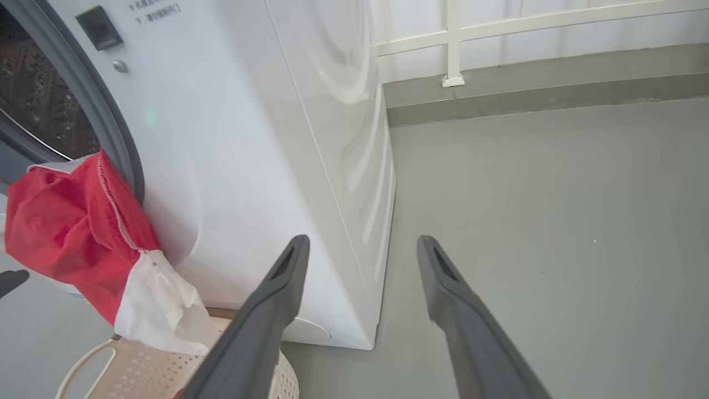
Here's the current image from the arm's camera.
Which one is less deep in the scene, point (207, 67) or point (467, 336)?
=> point (467, 336)
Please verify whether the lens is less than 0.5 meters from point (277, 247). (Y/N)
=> Y
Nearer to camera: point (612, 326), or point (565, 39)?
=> point (612, 326)
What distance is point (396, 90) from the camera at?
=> 1.049 meters
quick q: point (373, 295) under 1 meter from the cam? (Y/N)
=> Y
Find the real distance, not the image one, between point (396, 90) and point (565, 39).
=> 0.611 meters
